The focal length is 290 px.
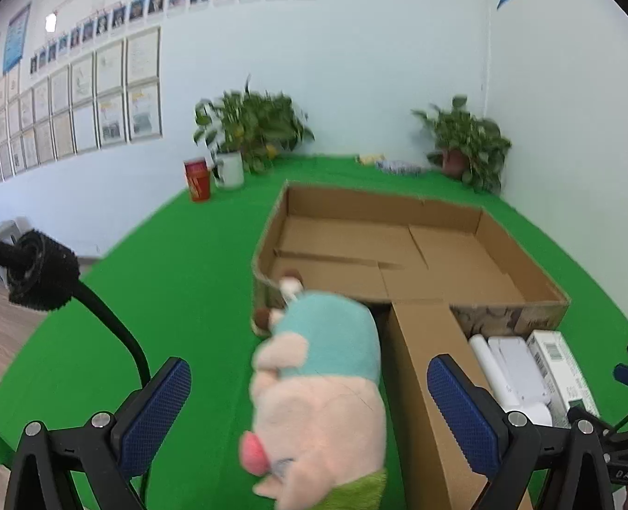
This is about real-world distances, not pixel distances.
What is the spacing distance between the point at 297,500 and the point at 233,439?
0.103 m

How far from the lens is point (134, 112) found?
4.472 feet

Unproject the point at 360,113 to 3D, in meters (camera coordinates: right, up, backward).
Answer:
(0.216, 0.654, -1.190)

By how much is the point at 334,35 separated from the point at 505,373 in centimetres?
135.6

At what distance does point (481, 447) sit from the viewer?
0.059m

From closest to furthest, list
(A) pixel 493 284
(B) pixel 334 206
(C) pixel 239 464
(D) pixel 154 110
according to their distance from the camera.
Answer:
(C) pixel 239 464 < (A) pixel 493 284 < (B) pixel 334 206 < (D) pixel 154 110

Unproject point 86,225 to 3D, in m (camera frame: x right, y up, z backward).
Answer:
(-1.943, 0.287, -1.874)

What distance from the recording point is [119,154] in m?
1.524

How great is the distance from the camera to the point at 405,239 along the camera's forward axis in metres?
0.547

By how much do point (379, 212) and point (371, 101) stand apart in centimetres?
83.9

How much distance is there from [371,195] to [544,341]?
427 mm

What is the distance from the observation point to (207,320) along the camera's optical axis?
1.089 feet

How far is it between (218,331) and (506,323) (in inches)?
14.02

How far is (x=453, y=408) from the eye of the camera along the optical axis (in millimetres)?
80

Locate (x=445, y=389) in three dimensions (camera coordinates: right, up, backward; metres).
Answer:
(0.048, -0.048, -0.088)

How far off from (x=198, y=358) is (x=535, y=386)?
1.223 ft

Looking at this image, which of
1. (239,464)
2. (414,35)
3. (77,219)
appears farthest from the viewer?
(77,219)

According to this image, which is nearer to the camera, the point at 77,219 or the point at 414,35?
the point at 414,35

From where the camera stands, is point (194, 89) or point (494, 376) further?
point (194, 89)

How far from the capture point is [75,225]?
6.161 ft

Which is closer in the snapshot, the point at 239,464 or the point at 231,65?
the point at 239,464

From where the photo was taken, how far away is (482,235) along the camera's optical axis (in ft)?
1.810

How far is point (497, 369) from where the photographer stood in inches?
9.20
